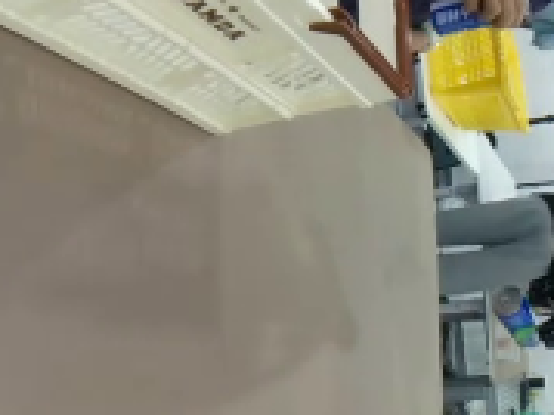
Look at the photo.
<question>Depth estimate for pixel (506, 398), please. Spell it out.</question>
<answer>Two hundred sixty-five centimetres.</answer>
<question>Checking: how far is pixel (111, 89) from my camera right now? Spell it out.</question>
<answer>Fifty-one centimetres.</answer>
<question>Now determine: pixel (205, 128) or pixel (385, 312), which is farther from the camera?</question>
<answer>Pixel (385, 312).</answer>
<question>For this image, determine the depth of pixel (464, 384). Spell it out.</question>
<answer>Two hundred eighty centimetres.</answer>
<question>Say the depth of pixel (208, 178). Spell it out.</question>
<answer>Sixty-three centimetres.</answer>
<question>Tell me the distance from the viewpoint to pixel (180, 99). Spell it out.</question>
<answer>Fifty-six centimetres.</answer>
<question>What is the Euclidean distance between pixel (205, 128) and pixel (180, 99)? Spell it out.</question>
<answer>Seven centimetres.</answer>
